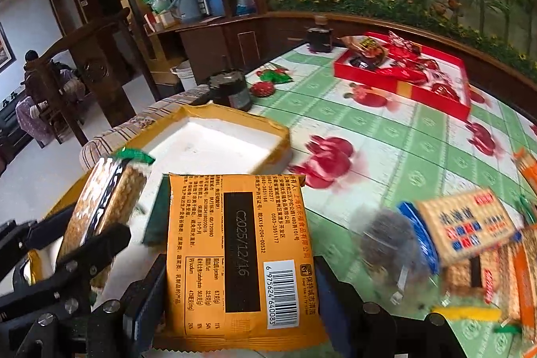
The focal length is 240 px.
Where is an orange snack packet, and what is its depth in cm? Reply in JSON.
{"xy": [239, 258], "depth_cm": 10.6}
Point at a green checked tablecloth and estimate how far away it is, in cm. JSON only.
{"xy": [382, 127], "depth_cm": 27.3}
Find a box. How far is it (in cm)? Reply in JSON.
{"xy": [227, 135], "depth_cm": 30.8}
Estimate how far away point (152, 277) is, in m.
0.095
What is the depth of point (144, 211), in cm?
25.6
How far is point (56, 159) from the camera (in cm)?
211.9
